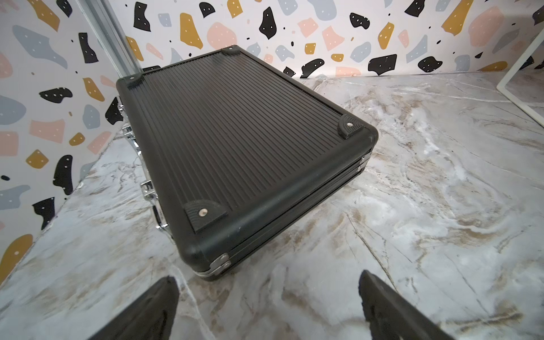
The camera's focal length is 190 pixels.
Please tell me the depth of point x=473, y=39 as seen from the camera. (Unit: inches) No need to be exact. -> about 15 in
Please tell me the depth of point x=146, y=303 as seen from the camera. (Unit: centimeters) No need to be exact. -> about 7 cm
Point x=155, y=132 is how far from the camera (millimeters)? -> about 193 mm
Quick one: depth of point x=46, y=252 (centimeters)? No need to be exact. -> about 19 cm
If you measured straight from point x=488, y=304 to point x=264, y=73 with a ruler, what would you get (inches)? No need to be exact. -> about 13 in
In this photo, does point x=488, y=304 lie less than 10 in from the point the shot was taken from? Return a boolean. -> true
